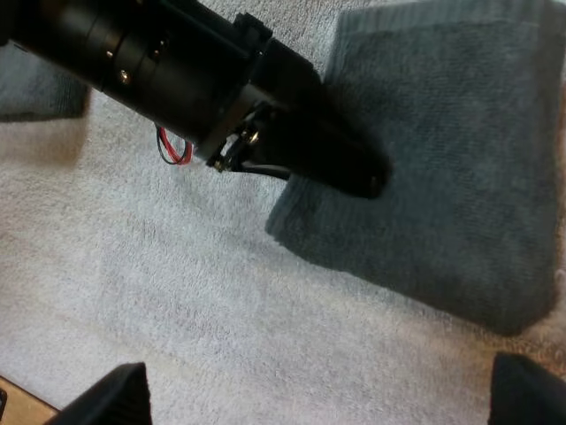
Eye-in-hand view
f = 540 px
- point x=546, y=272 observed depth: 0.278 metres
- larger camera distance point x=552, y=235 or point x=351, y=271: point x=351, y=271
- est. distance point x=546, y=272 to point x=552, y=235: 0.019 metres
